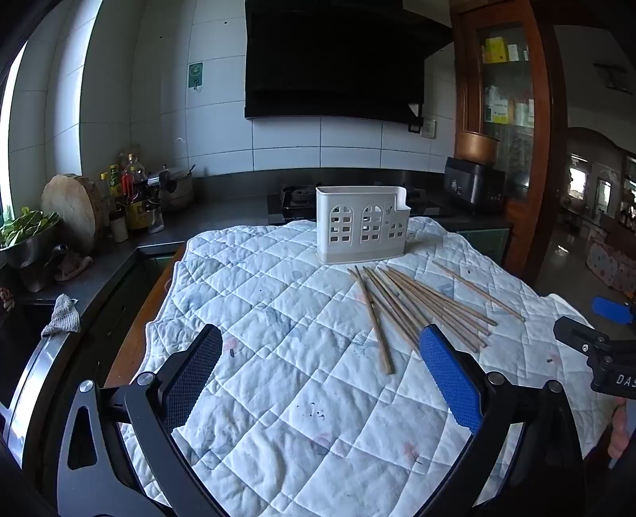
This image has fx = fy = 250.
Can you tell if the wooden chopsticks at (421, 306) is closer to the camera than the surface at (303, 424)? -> no
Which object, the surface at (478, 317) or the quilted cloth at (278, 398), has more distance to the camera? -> That's the surface at (478, 317).
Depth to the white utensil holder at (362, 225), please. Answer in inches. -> Roughly 18.1 in from the viewpoint.
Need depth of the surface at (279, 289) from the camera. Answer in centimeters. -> Maybe 40.4 cm.
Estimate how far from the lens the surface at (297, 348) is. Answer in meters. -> Estimated at 0.290 m.
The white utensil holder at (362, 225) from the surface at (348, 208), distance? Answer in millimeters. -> 45 mm
